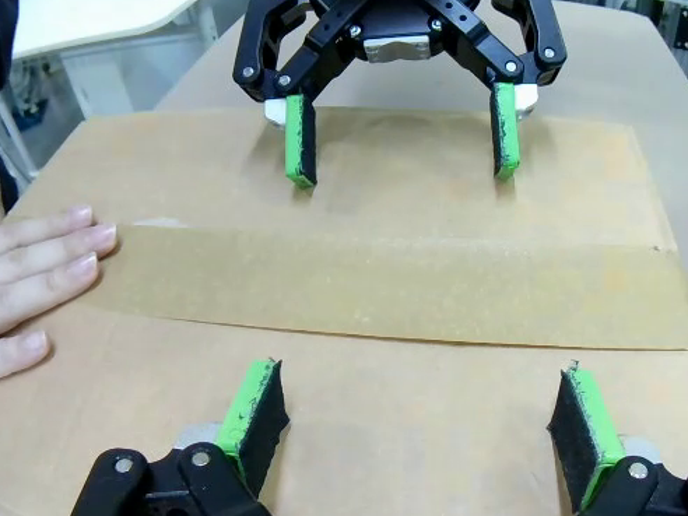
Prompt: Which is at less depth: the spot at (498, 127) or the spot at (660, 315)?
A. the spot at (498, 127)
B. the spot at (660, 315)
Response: B

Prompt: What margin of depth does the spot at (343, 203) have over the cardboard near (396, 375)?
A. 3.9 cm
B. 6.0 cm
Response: B

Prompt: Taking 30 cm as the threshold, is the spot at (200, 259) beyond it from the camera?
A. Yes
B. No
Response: B

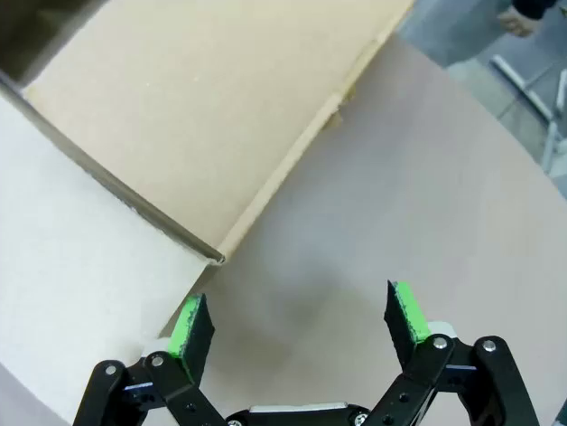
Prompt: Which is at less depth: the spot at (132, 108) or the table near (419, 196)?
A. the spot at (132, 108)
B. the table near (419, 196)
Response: A

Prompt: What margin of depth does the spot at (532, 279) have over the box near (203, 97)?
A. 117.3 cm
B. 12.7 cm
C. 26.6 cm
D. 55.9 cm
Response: B

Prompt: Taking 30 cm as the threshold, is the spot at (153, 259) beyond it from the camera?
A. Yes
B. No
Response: B

